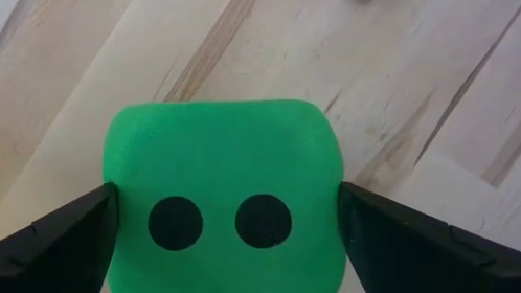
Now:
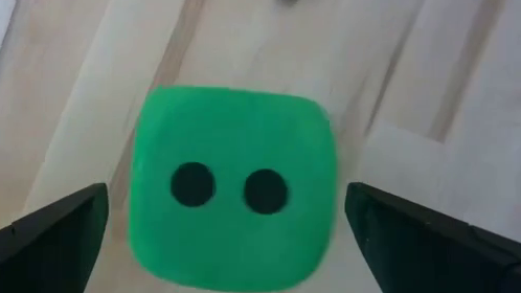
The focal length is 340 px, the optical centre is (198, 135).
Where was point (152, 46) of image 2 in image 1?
[201, 16]
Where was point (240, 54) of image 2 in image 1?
[297, 46]
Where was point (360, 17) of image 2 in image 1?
[438, 31]
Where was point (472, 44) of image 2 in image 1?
out of view
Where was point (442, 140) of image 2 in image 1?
[495, 185]
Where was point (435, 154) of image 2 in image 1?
[485, 198]
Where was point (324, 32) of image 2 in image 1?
[395, 40]
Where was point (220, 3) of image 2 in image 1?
out of view
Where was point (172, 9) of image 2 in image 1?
out of view
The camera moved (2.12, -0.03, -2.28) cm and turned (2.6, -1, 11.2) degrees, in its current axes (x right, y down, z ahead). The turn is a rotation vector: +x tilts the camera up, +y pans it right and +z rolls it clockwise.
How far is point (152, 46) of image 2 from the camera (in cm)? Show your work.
In image 1: (201, 16)
Lens distortion: small
Corrected for the turn = (201, 16) rotated by (-2.6, 1, -11.2) degrees = (185, 34)
Disparity in x = 185 − 152 = 33 px
Pixels from centre = 185 − 198 = -13 px
Depth = (focal length × move right − pixels from centre × move ahead) ÷ disparity = (340 × 2.12 − (-13) × (-2.28)) ÷ 33 = (720.8 − 29.64) ÷ 33 = 691.16 ÷ 33 = 20.9 cm
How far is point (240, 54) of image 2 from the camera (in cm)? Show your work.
In image 1: (297, 46)
Lens distortion: small
Corrected for the turn = (297, 46) rotated by (-2.6, 1, -11.2) degrees = (285, 44)
Disparity in x = 285 − 240 = 45 px
Pixels from centre = 285 − 198 = 87 px
Depth = (focal length × move right − pixels from centre × move ahead) ÷ disparity = (340 × 2.12 − 87 × (-2.28)) ÷ 45 = (720.8 − (-198.36)) ÷ 45 = 919.16 ÷ 45 = 20.4 cm
